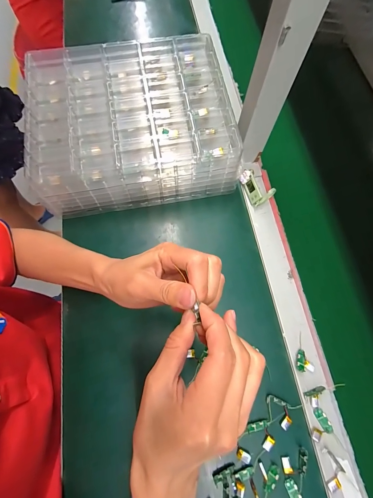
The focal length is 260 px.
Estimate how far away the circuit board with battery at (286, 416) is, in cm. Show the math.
Opposite edges: (266, 395), (301, 407)
Actual span ≈ 4.6 cm
Apparent span = sqrt((301 - 266)^2 + (407 - 395)^2) = 37 px
Distance from the camera = focal length * actual span / apparent span = 260 * 4.6 / 37 = 32.3 cm
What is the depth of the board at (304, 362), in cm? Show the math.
Opposite edges: (298, 349), (312, 372)
Actual span ≈ 3.6 cm
Apparent span = sqrt((312 - 298)^2 + (372 - 349)^2) = 27 px
Distance from the camera = focal length * actual span / apparent span = 260 * 3.6 / 27 = 34.7 cm
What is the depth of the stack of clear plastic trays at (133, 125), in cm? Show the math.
Opposite edges: (24, 127), (237, 127)
Actual span ≈ 35.0 cm
Apparent span = 237 - 24 = 213 px
Distance from the camera = focal length * actual span / apparent span = 260 * 35.0 / 213 = 42.7 cm
